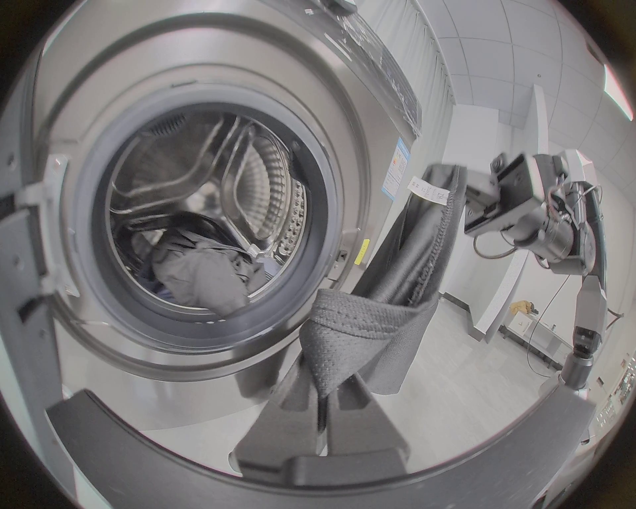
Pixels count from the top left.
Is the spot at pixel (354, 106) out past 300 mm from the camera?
no
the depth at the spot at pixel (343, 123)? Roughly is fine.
Maybe 186 mm.
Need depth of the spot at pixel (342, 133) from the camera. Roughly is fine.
The depth is 194 mm.
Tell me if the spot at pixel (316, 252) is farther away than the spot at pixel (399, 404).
no
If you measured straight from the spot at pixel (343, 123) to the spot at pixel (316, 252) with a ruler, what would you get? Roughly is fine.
About 193 mm.
